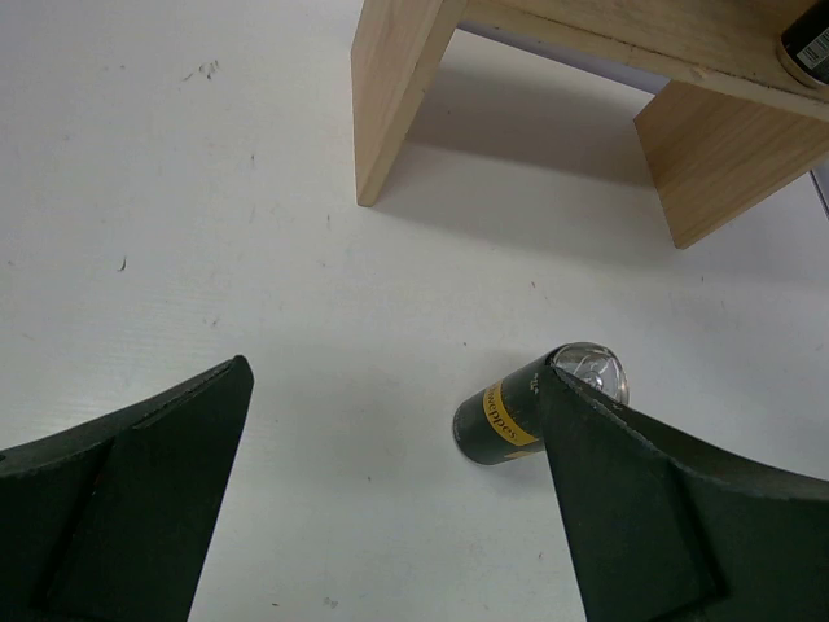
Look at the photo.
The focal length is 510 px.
Q: Quick one: fingertip distance to the black can at pixel (805, 44)?
A: Estimated at 431 millimetres.
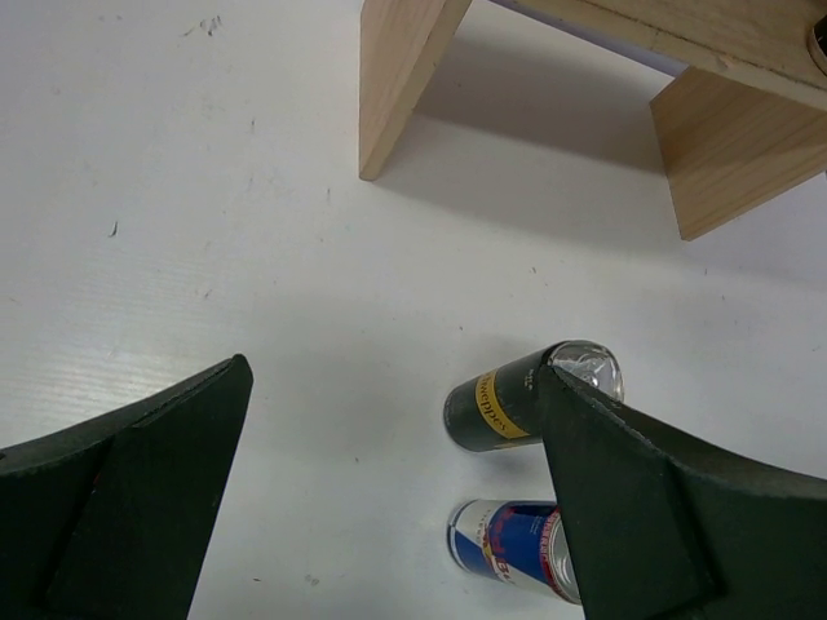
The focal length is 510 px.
Q: Quick one: fingertip distance to the Red Bull can at pixel (512, 543)?
A: Estimated at 199 millimetres.
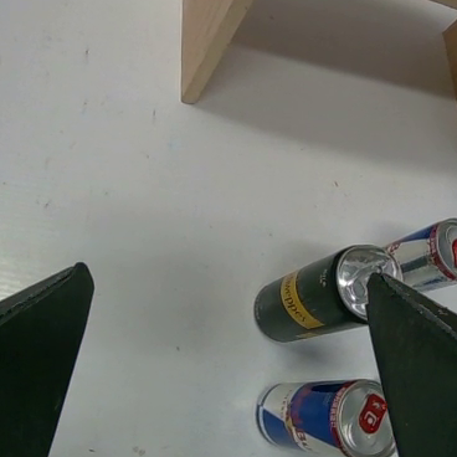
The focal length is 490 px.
Q: Quick one: fingertip distance to the black can at pixel (318, 299)?
A: Estimated at 205 millimetres.
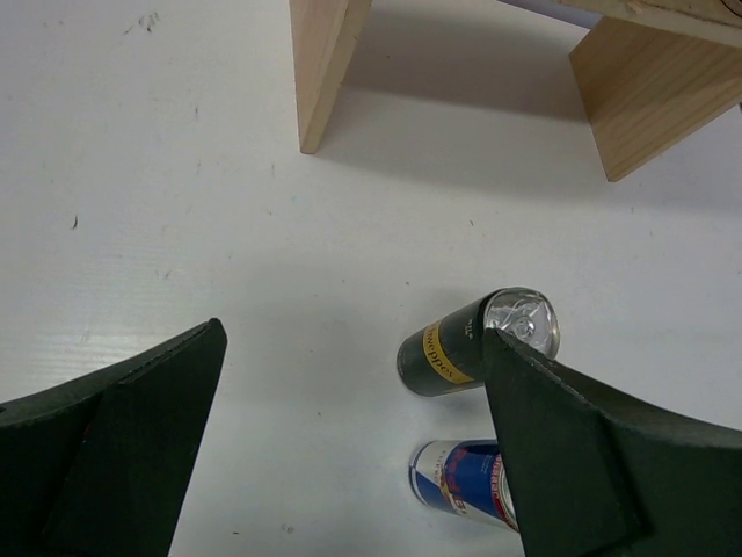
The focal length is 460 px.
Q: Quick one: fingertip distance to the dark yellow-banded can at pixel (438, 360)?
A: Estimated at 181 millimetres.
